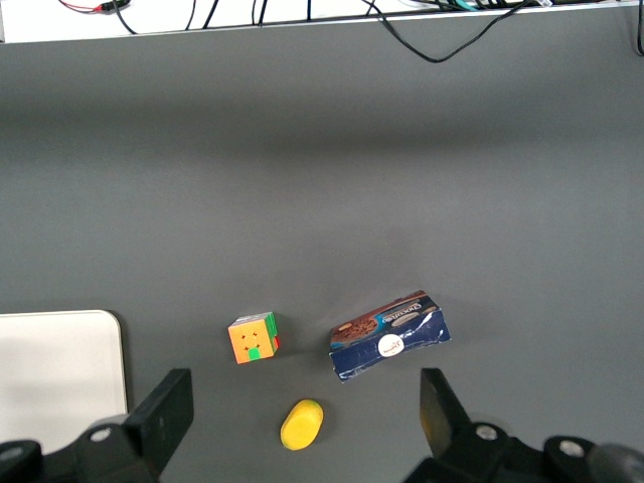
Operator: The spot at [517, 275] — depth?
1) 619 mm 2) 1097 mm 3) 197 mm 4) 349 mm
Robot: 1
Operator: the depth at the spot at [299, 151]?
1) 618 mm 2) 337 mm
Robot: 1
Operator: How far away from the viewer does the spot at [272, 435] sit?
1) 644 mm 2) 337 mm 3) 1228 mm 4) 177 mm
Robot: 1
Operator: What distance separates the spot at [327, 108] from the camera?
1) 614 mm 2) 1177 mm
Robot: 1
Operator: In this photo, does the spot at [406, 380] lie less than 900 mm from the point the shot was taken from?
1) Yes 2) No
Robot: 1
